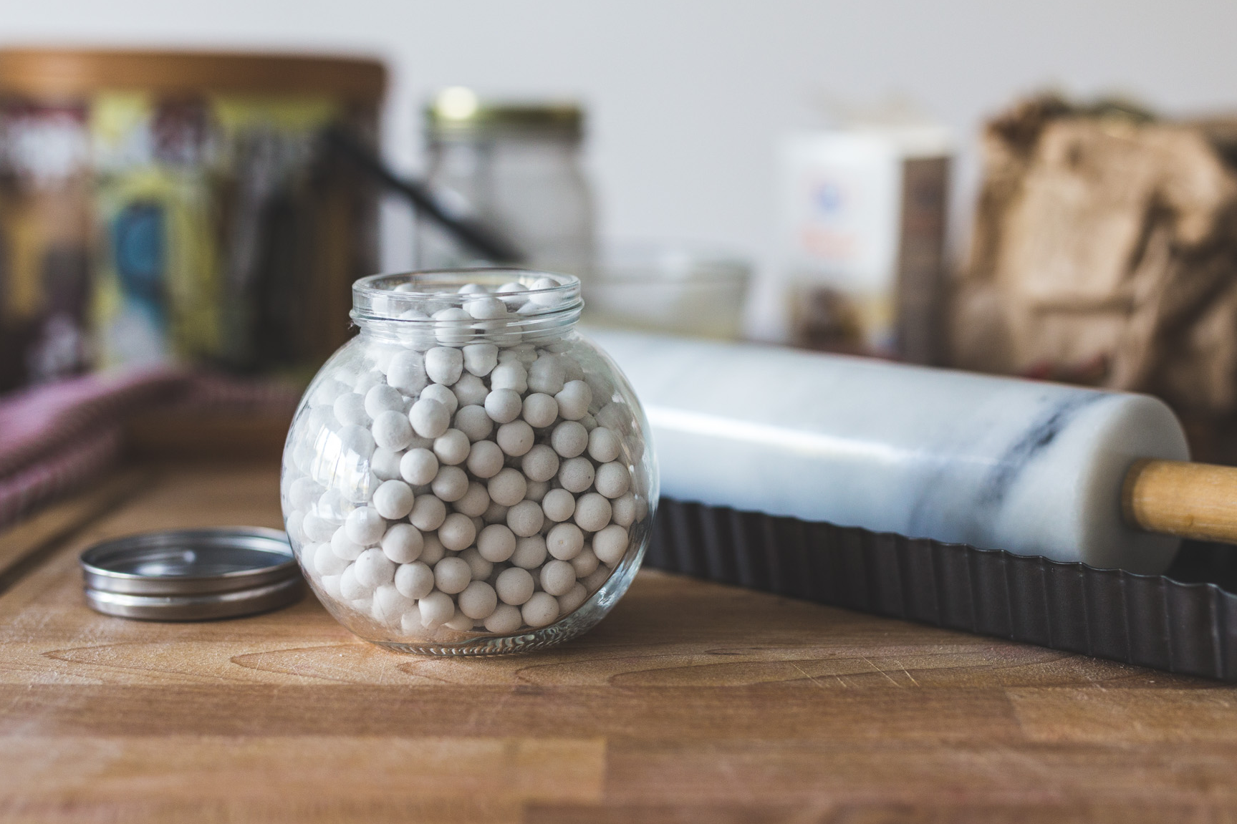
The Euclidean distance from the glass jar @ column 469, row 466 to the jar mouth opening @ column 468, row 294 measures 5.1 cm.
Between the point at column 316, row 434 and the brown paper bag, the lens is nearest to the point at column 316, row 434.
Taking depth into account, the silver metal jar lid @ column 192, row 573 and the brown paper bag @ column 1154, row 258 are 40.1 cm apart.
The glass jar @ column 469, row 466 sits 55.5 cm from the camera.
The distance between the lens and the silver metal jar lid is 63.8 cm.
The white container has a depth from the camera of 87.4 cm.
